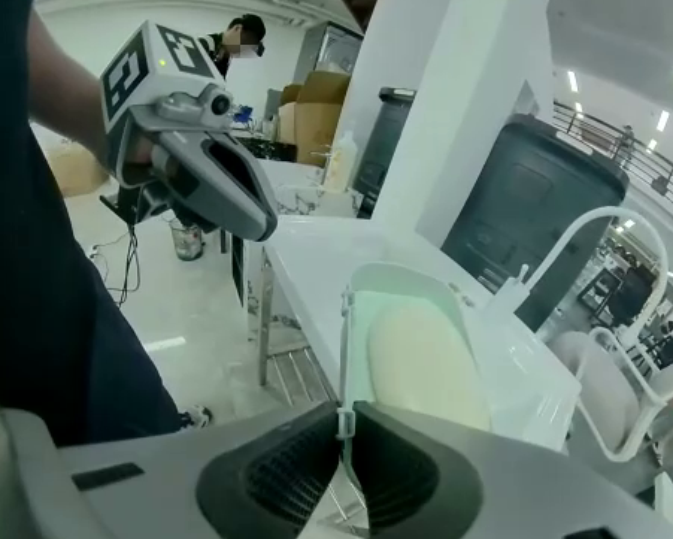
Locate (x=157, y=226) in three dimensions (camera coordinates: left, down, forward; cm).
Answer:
(156.4, -40.5, 170.5)

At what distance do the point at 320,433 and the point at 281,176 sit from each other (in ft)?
3.56

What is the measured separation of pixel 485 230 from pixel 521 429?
2.427 feet

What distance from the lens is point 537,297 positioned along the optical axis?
68.1 centimetres

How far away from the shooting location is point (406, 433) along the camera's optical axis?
6.8 centimetres

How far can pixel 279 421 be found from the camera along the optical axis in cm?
7.8

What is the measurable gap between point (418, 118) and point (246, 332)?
1174 millimetres

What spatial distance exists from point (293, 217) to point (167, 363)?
953 millimetres

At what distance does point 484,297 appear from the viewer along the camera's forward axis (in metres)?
0.50

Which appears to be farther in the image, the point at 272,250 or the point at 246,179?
the point at 272,250

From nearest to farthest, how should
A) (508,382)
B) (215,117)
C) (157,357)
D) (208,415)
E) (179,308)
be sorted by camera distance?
(215,117), (508,382), (208,415), (157,357), (179,308)

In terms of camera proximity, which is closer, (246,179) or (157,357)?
(246,179)

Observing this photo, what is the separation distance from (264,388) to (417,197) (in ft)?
3.29

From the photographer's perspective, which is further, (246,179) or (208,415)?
(208,415)

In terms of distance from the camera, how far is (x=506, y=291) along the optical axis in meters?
0.39

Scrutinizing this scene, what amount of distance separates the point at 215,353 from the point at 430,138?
126.9cm

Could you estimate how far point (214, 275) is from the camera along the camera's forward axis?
1.44 metres

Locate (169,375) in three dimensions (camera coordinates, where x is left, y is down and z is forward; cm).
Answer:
(78.2, 46.8, 84.7)

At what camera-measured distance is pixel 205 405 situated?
796 millimetres

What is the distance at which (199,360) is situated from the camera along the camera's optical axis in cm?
95.1

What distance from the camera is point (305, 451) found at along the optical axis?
2.87 inches

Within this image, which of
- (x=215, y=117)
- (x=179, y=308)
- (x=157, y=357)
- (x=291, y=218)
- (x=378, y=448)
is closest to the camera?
(x=378, y=448)

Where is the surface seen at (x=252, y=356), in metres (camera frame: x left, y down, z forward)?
(0.422, 0.424, 1.042)
